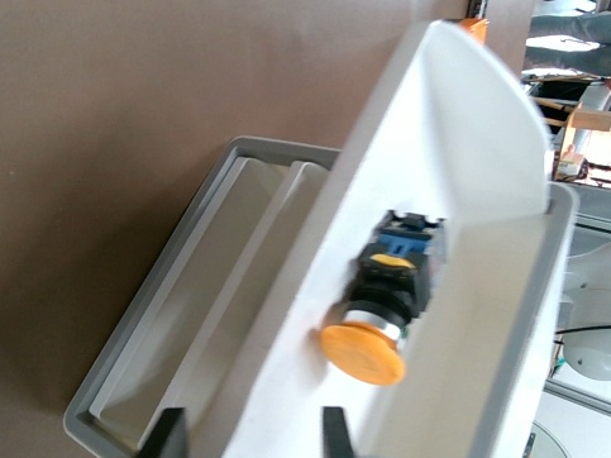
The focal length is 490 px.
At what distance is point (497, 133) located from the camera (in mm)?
282

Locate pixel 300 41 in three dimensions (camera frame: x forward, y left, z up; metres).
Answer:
(0.518, 0.006, 0.195)

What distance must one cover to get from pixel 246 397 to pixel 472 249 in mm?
229

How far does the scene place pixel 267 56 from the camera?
0.481 meters

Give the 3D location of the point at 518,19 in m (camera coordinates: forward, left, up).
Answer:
(1.261, -0.530, 0.523)

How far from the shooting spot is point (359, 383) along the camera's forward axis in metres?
0.273

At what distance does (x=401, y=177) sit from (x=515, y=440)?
0.629 feet

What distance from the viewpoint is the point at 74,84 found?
12.63 inches

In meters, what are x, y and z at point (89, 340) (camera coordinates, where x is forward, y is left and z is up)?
(0.378, 0.172, -0.089)

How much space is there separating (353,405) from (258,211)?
8.41 inches

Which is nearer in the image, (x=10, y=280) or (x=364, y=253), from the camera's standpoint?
(x=364, y=253)

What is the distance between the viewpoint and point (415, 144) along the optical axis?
0.859ft

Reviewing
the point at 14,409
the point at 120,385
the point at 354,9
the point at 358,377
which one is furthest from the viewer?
the point at 354,9

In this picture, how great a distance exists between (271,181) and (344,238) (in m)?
0.249

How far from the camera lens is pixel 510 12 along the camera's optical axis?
46.14 inches

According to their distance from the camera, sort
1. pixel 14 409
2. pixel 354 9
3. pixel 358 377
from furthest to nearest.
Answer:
pixel 354 9 → pixel 14 409 → pixel 358 377

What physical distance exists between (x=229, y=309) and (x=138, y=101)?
0.560ft

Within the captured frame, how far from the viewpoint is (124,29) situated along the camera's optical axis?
344mm

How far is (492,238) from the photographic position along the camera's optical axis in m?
0.337

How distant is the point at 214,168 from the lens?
1.457ft

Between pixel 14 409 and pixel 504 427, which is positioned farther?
pixel 14 409

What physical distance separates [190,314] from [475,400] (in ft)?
0.750

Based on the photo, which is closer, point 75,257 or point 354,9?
point 75,257
